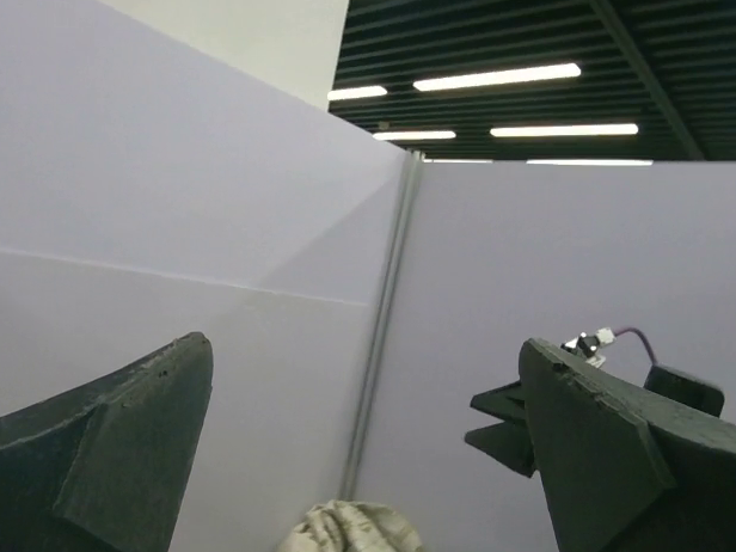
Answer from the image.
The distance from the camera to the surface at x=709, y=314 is 79.0 cm.
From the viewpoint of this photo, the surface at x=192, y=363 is 13.1 cm away.
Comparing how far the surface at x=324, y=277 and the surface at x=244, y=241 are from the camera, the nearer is the surface at x=244, y=241.
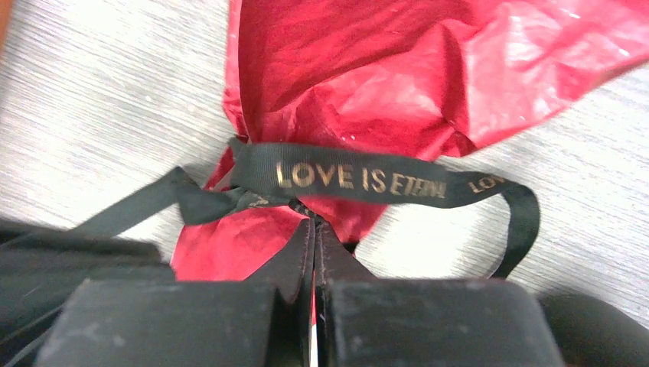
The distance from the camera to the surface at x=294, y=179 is 14.8 cm.
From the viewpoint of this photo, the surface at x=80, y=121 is 27.3 cm away.
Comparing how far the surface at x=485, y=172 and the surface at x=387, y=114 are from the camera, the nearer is the surface at x=387, y=114.
